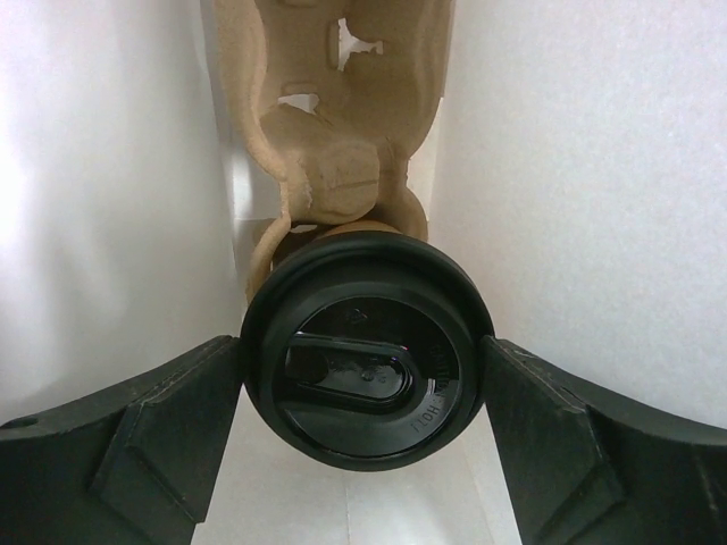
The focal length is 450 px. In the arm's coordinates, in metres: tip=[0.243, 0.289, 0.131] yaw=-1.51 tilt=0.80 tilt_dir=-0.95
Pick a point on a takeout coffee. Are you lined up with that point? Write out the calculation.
Takeout coffee: at (361, 341)
Where the gripper would land if it went straight down: (352, 327)
Error right in the image ≈ -0.006 m (measured parallel to the ground, though from here the point appears right of the landing spot)
Error up in the image ≈ 0.002 m
Image right, in the arm's axes = (cos(yaw), sin(yaw)) = (cos(-1.51), sin(-1.51)) = (0.061, -0.998)
Image up, in the arm's axes = (-sin(yaw), cos(yaw)) = (0.998, 0.061)
Move = error right × image right + error up × image up = -0.006 × (0.061, -0.998) + 0.002 × (0.998, 0.061) = (0.002, 0.006) m
Target = tip + move = (0.243, 0.289) + (0.002, 0.006) = (0.245, 0.295) m
Length of the move = √(0.002² + 0.006²) = 0.006 m
Lined up (within 0.02 m)? 0.006 < 0.02, so yes
